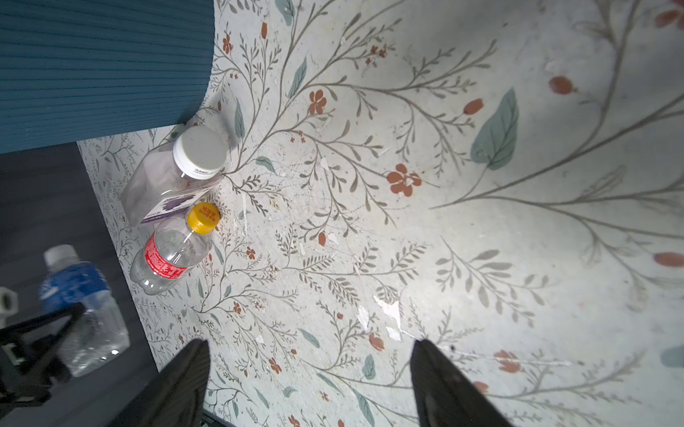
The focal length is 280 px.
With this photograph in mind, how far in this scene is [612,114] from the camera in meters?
0.113

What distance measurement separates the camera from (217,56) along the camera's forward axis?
0.749 feet

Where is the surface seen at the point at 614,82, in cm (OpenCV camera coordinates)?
(9.8, -4.5, 11.0)

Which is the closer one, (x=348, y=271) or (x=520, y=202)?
(x=520, y=202)

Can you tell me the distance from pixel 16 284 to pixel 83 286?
41.6 cm

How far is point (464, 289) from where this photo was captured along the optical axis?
0.538 ft

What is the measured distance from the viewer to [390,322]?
200 millimetres

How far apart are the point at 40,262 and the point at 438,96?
849 millimetres

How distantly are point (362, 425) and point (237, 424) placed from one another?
278 mm

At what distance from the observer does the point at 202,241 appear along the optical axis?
0.985 ft

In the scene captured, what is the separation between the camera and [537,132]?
12.6 cm

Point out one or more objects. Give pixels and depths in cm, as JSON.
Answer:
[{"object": "purple label", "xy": [176, 202], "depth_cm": 25.0}]

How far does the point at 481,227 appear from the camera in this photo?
15.0 centimetres

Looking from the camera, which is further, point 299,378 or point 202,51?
point 299,378

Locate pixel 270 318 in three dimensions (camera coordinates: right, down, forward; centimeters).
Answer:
(-7.5, 10.1, 28.9)

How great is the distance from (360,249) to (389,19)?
0.131 m

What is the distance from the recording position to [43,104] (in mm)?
157

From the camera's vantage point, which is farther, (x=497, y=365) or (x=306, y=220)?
(x=306, y=220)
